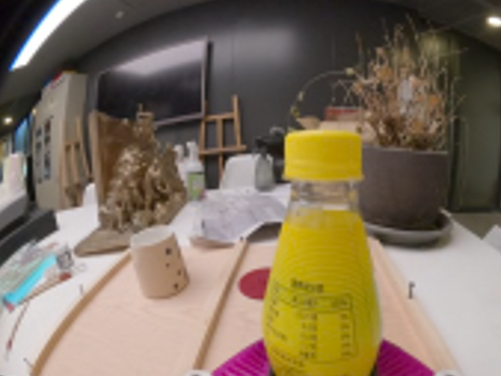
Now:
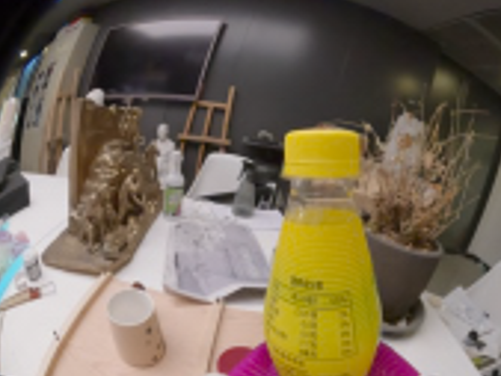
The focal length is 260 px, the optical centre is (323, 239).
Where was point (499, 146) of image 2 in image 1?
out of view
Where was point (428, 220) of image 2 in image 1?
[422, 123]
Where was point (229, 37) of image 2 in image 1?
[218, 53]
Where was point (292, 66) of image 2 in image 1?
[285, 64]
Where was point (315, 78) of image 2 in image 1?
[310, 69]
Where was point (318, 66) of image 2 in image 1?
[310, 58]
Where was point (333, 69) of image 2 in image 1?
[324, 57]
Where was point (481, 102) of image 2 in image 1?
[474, 55]
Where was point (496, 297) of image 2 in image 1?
out of view
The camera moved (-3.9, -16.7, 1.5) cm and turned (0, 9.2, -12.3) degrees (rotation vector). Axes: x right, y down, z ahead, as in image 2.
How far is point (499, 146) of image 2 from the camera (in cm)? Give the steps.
In image 1: out of view, so can't triangulate
Depth by eye: about 317.9 cm
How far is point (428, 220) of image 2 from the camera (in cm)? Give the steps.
In image 1: (422, 123)
Lens distortion: too large to triangulate
Depth by eye: about 52.1 cm
